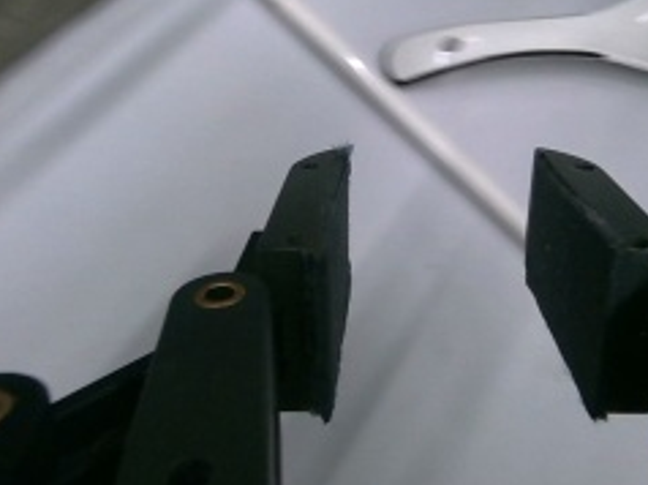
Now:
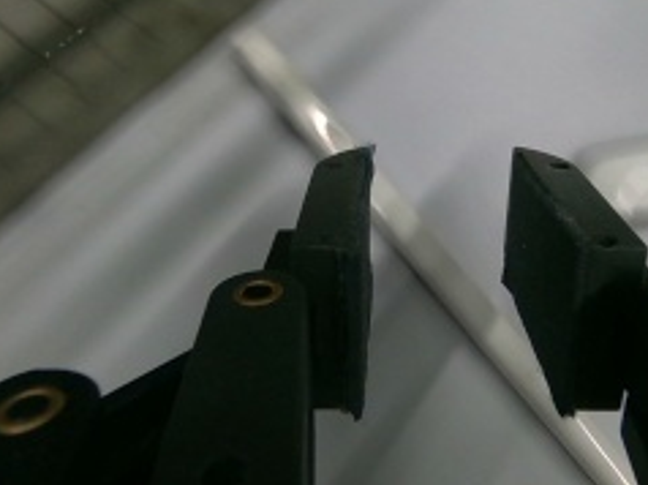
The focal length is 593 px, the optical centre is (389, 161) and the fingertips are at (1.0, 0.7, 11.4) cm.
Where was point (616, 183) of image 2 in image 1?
[406, 58]
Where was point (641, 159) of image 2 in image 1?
[424, 38]
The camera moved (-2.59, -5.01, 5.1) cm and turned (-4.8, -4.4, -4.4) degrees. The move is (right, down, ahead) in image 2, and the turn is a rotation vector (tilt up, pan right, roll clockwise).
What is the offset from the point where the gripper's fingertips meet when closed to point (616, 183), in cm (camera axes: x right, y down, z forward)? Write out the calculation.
In image 1: (406, 58)
Lens distortion: small
Corrected for the turn = (406, 58) rotated by (4.8, 4.4, 4.4) degrees = (462, 9)
Disparity in y = 9 - 183 = -174 px
Pixels from centre = 9 - 161 = -152 px
Depth = (focal length * move down - pixels from centre * move ahead) / disparity = (593 * (-5.01) - (-152) * 5.1) / (-174) = (-2970.93 - (-775.2)) / (-174) = -2195.73 / (-174) = 12.6 cm
Right of the camera = (x - centre x) * depth / focal length = (616 - 389) * 12.6 / 593 = 4.8 cm
Down from the camera = (y - centre y) * depth / focal length = (183 - 161) * 12.6 / 593 = 0.5 cm
Offset = (right, down, depth) - fingertips = (4.8, 0.5, 12.6) - (1.0, 0.7, 11.4) = (3.8, -0.2, 1.2) cm
Between the fingers? maybe
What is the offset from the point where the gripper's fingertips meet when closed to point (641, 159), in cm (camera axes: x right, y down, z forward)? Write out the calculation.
In image 1: (424, 38)
Lens distortion: small
Corrected for the turn = (424, 38) rotated by (4.8, 4.4, 4.4) degrees = (483, -11)
Disparity in y = -11 - 159 = -170 px
Pixels from centre = -11 - 161 = -172 px
Depth = (focal length * move down - pixels from centre * move ahead) / disparity = (593 * (-5.01) - (-172) * 5.1) / (-170) = (-2970.93 - (-877.2)) / (-170) = -2093.73 / (-170) = 12.3 cm
Right of the camera = (x - centre x) * depth / focal length = (641 - 389) * 12.3 / 593 = 5.2 cm
Down from the camera = (y - centre y) * depth / focal length = (159 - 161) * 12.3 / 593 = 0.0 cm
Offset = (right, down, depth) - fingertips = (5.2, 0.0, 12.3) - (1.0, 0.7, 11.4) = (4.2, -0.7, 0.9) cm
Between the fingers? maybe
